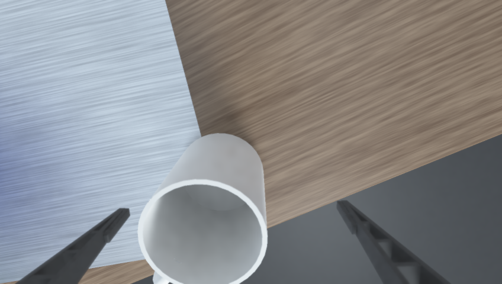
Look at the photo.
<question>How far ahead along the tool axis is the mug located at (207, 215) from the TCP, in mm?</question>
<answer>111</answer>
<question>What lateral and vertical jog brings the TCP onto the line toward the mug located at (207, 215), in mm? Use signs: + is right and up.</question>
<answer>[-30, -67]</answer>
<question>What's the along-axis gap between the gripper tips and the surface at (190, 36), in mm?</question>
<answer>124</answer>
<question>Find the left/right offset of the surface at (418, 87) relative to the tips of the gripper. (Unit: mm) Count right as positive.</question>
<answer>+150</answer>
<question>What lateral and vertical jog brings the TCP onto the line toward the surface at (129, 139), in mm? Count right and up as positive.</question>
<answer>[-99, +1]</answer>
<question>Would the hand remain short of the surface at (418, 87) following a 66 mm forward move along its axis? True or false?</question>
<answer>True</answer>
